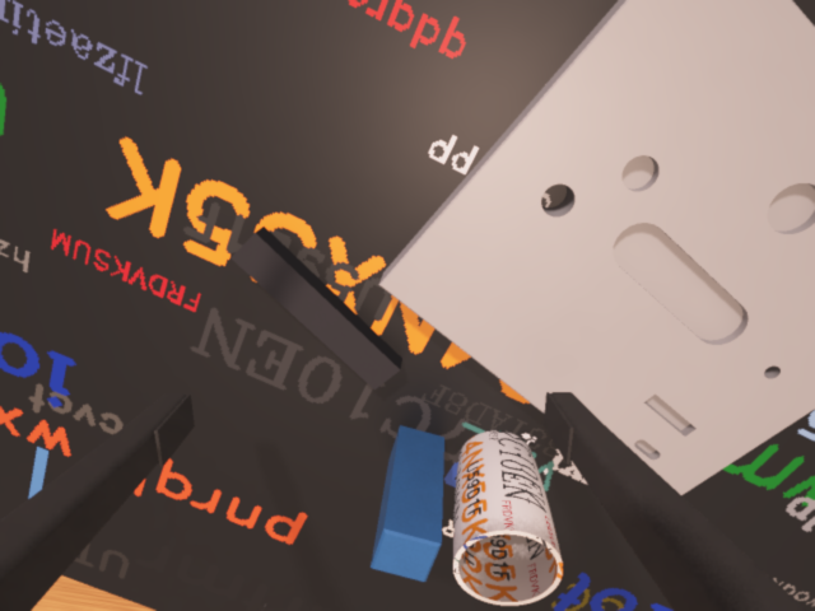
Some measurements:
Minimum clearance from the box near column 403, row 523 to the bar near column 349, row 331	2.2cm
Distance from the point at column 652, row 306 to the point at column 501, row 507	7.8cm
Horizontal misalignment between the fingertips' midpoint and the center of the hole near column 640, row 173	10.1cm
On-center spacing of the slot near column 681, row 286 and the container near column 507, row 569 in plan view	9.5cm
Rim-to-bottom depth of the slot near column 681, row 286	0.3cm
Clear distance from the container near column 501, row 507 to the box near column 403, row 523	0.6cm
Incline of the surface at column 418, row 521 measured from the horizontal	90°
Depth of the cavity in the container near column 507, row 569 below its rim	4.5cm
